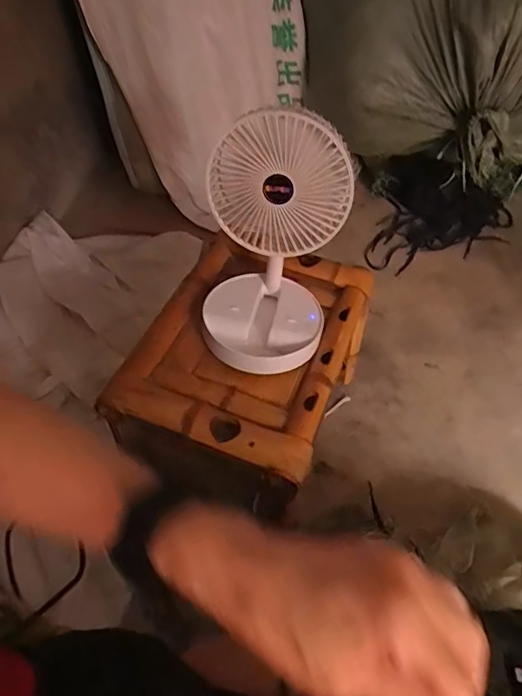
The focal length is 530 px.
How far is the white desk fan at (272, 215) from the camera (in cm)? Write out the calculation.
Edge pixels: (283, 108), (274, 374)
Actual size ~ 31.8 cm
Apparent size = sqrt((283 - 274)**2 + (374 - 108)**2) = 266 px
Distance from the camera = focal length * actual size / apparent size = 530 * 31.8 / 266 = 63.4 cm
